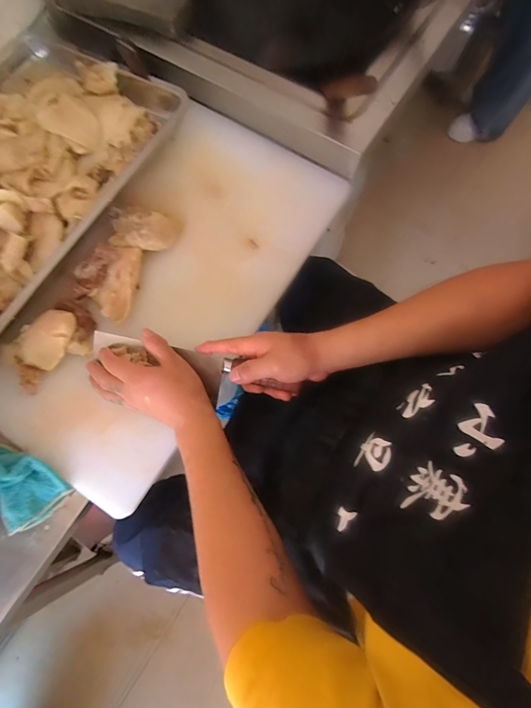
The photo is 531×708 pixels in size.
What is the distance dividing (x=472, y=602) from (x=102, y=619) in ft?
4.307

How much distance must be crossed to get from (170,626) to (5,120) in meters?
1.353

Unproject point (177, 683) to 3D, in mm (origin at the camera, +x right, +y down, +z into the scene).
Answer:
(-268, 1003, 1103)

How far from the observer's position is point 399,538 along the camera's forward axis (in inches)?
9.91

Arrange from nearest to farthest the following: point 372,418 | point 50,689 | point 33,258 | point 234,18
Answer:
point 372,418 → point 33,258 → point 234,18 → point 50,689

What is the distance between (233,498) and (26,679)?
1221mm

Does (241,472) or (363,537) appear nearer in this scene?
(363,537)

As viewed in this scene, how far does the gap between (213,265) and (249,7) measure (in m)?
0.646

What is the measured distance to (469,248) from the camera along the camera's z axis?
1755mm

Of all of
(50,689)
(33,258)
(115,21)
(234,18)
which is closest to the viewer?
(33,258)

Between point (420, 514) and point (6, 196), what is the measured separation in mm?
642

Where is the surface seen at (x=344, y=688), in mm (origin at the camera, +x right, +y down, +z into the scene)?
(50, 213, 230)

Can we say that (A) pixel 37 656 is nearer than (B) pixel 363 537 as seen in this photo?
No

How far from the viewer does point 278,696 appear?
0.795ft

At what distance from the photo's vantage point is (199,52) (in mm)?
601

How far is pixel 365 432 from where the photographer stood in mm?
362

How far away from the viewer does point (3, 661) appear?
1.022 meters

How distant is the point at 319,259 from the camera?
2.406 ft

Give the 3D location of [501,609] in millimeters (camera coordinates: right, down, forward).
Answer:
(117, 126, 179)

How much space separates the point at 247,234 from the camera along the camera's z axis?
558 mm

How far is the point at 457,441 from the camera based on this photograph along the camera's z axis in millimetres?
277

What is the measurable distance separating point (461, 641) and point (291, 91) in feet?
2.230

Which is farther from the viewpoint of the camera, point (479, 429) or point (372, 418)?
point (372, 418)
